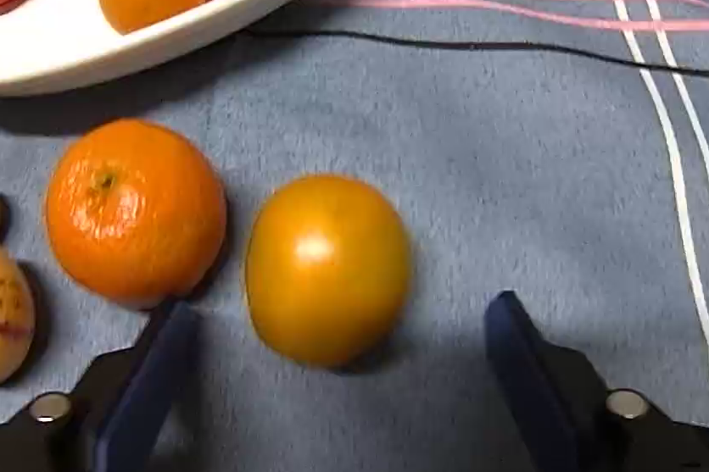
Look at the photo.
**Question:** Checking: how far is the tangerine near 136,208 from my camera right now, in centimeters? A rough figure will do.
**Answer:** Along the camera's viewing axis, the tangerine near 136,208 is 10 cm out.

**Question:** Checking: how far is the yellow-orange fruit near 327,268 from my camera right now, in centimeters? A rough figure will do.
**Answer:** Along the camera's viewing axis, the yellow-orange fruit near 327,268 is 10 cm out.

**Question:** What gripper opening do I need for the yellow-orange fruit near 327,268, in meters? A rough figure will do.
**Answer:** The span of the yellow-orange fruit near 327,268 from edge to edge is 0.03 m.

